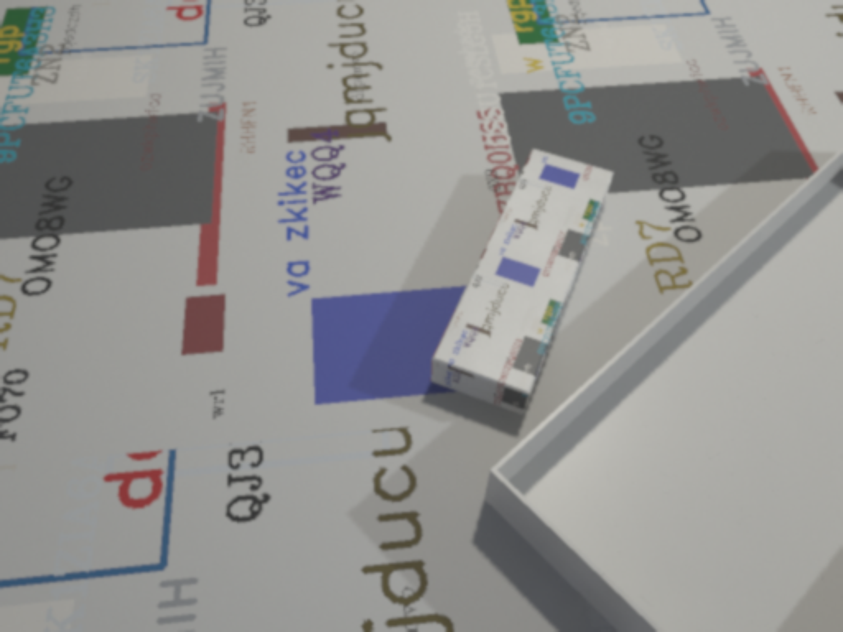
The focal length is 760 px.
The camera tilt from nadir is 34°.
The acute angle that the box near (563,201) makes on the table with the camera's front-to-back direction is 22°.
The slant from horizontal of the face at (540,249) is 0°.
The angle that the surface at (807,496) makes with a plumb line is 90°.
